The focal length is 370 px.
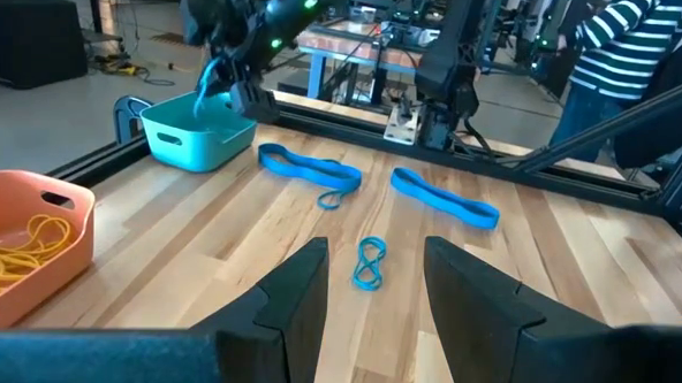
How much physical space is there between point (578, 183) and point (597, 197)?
3.3 cm

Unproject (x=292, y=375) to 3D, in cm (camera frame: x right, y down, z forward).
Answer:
(-0.8, 3.1, 6.3)

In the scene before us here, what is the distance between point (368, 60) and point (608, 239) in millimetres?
1269

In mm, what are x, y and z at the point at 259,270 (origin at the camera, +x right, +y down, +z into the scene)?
(-72, 71, 335)

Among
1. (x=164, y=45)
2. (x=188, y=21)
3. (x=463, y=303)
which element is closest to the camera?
(x=463, y=303)

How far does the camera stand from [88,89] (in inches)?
114.74

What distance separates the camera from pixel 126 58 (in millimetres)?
3769

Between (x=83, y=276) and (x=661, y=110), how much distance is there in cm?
69.0

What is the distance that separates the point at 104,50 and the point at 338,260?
4.28 meters

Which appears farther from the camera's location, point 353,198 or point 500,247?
point 353,198

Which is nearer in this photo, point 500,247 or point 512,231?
point 500,247

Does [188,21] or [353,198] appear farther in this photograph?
[353,198]

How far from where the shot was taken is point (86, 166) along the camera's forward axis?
0.41 meters

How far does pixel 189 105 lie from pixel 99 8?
163.98 inches

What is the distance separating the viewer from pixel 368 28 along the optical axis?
6.155 ft

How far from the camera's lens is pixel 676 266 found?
0.44 metres

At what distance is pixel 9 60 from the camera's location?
2.62 metres

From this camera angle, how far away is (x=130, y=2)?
494.0 centimetres

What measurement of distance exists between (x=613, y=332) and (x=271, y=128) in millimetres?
607

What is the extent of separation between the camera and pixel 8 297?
0.24 meters

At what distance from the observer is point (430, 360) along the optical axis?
281mm

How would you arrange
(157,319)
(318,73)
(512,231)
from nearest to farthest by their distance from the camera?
(157,319), (512,231), (318,73)

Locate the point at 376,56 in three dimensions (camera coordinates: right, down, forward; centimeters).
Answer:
(14.6, -56.0, 154.5)
